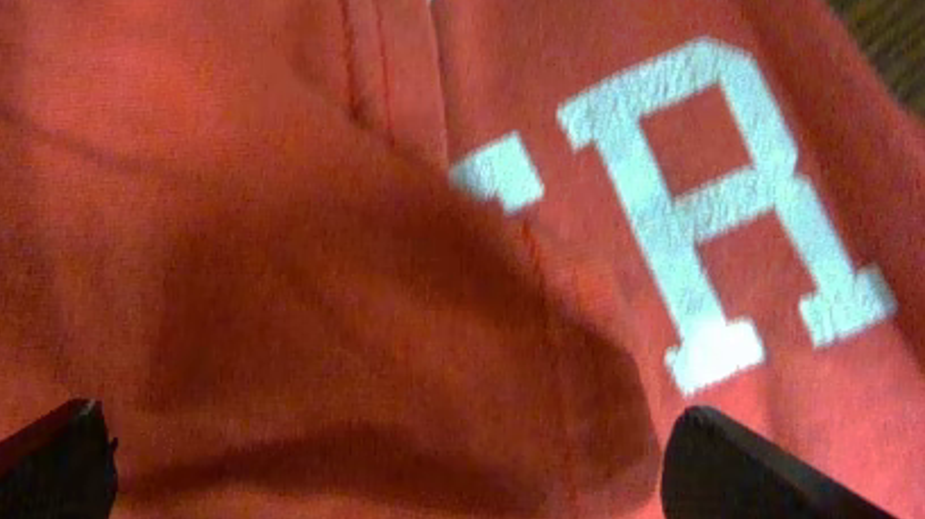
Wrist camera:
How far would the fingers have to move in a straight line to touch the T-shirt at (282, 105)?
0.055 m
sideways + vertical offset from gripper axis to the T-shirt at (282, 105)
left by 0.017 m and up by 0.031 m
